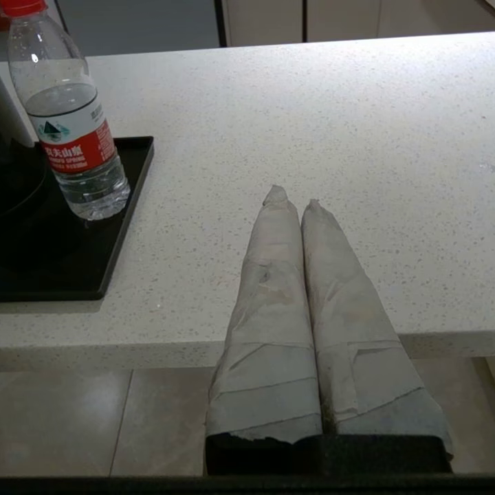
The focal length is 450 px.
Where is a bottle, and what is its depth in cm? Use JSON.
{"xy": [56, 90], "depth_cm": 36.6}
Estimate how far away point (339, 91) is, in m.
0.63
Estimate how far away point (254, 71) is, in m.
0.69
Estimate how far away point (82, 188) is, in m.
0.43
